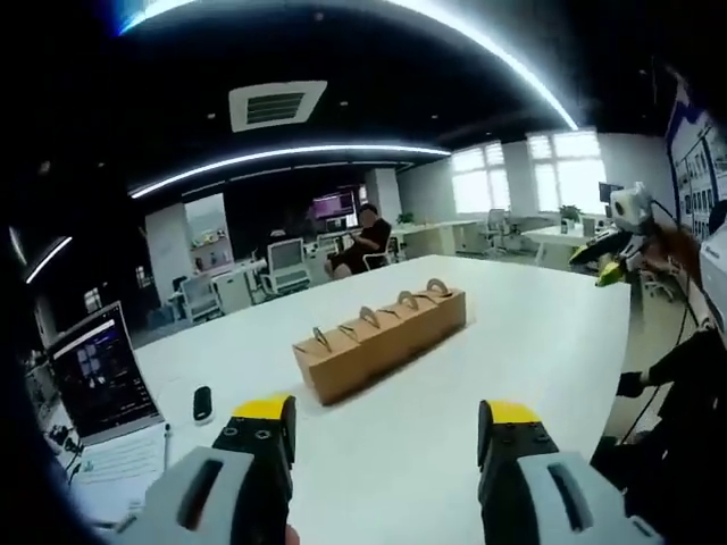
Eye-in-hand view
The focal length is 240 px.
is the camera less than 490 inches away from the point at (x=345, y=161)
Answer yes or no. yes
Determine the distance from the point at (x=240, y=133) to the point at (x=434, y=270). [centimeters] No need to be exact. It comes to 304 centimeters.
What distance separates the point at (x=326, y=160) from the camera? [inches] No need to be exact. About 187 inches.
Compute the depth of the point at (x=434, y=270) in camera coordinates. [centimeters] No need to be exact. Somewhere near 109 centimeters.
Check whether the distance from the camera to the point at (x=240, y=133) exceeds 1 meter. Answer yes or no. yes
